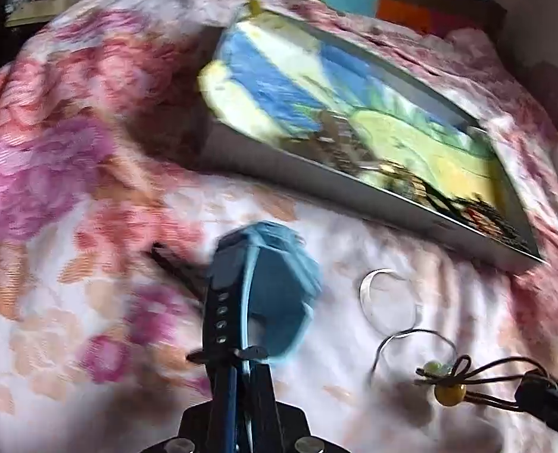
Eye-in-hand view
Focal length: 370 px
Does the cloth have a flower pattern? Yes, the cloth is covered in flowers.
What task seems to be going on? The gripper seems to be picking up a light blue watch, perhaps to put it in the tray.
Less than 3 in from the camera: is that where the light blue watch seen at (277, 279) is? Return a boolean. false
Using depth, how far is the spot at pixel (396, 433) from the light blue watch seen at (277, 279)? Use inches. 3.9 in
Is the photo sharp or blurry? Somewhat blurry.
Between the spot at pixel (377, 62) and the spot at pixel (11, 290), what's the distance? Use inches. 17.1 in
